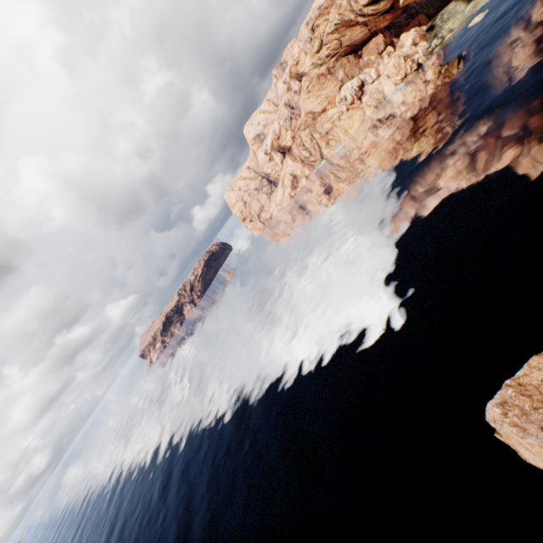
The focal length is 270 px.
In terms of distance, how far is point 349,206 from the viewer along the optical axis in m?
68.6

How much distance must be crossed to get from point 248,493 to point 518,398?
35736 mm

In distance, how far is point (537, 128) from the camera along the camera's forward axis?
113 feet

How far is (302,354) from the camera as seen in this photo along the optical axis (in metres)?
47.4

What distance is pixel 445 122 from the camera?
5425 cm

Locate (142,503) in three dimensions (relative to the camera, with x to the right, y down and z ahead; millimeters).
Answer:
(-30625, 55288, 64688)

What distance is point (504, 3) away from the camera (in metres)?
64.9

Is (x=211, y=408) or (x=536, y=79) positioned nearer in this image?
(x=536, y=79)

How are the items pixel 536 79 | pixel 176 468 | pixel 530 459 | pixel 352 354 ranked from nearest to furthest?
pixel 530 459, pixel 352 354, pixel 536 79, pixel 176 468

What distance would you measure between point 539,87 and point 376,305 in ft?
127

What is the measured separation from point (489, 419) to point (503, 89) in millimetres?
53043

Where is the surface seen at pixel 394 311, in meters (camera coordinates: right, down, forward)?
(16.30, 5.32, 35.84)

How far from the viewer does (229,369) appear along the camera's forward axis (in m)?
69.9

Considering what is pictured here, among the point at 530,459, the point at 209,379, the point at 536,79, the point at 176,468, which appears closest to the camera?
the point at 530,459

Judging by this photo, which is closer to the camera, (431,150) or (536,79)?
(536,79)

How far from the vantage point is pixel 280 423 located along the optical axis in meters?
41.2

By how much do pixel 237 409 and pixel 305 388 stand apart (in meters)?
20.2

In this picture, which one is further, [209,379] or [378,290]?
[209,379]

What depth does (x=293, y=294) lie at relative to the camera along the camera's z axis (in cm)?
6469

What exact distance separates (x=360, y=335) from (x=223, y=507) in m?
32.9

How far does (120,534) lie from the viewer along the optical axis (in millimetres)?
64375

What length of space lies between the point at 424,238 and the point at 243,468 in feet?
145

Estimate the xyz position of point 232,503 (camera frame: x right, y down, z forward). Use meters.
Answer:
(-5.61, 33.73, 39.47)
